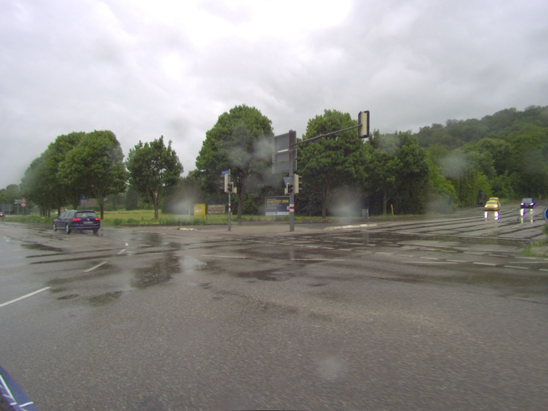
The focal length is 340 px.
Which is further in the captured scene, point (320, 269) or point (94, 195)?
point (94, 195)

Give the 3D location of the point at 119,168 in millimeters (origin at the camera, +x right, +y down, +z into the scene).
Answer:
(-19597, -4520, 43060)

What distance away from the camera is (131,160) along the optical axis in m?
36.7

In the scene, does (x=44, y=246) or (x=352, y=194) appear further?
(x=352, y=194)

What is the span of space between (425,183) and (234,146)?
2761cm

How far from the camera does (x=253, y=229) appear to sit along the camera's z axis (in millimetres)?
22977

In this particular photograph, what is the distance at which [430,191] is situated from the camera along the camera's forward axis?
1770 inches

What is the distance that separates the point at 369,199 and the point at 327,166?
1575 cm

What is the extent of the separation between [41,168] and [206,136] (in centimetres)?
2598

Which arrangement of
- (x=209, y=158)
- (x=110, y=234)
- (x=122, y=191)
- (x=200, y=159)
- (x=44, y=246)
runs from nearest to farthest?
(x=44, y=246) < (x=110, y=234) < (x=209, y=158) < (x=200, y=159) < (x=122, y=191)

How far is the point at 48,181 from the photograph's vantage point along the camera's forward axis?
4557cm

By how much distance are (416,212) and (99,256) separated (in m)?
39.6

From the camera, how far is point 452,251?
1159cm

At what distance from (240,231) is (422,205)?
98.6ft

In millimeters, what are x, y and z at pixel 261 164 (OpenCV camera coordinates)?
(-1240, -3822, 32889)

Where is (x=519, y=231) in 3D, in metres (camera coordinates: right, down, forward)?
(8.05, 0.84, 11.33)

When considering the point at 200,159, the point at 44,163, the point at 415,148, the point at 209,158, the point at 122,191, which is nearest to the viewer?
the point at 209,158

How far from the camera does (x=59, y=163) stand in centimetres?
4714

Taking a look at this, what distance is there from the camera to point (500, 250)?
38.7 ft

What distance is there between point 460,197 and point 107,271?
56.5 m

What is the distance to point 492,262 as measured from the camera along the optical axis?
9.29m

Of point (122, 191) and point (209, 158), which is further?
point (122, 191)

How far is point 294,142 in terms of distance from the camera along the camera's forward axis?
826 inches
